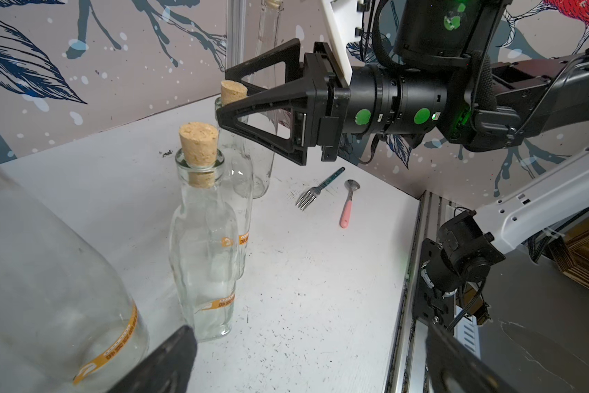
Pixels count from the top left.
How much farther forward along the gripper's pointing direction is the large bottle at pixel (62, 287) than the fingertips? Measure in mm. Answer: 49
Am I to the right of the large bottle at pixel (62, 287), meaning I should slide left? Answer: yes
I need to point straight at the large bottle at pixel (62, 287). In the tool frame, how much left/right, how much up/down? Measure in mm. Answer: left: 160; down: 26
